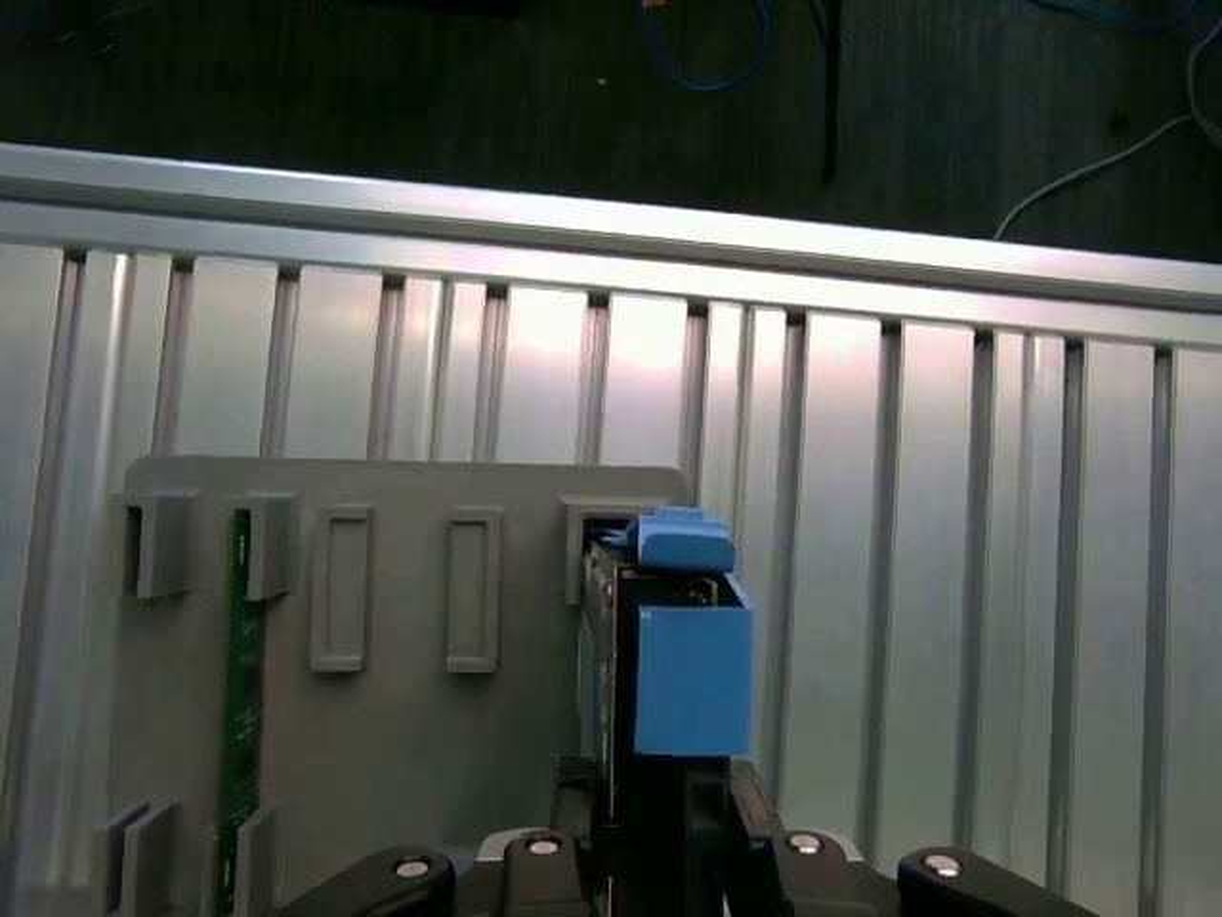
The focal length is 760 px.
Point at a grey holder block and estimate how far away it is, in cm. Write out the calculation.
Pixel: (472, 558)
Opposite edges: (470, 673), (476, 507)
Size in pixels = sqrt((476 - 470)^2 + (673 - 507)^2) = 166 px
True size ≈ 5.8 cm
Depth = focal length * true size / size in pixels = 760 * 5.8 / 166 = 26.6 cm
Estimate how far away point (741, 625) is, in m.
0.125
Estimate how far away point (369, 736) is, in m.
0.269
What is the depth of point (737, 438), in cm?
29.8
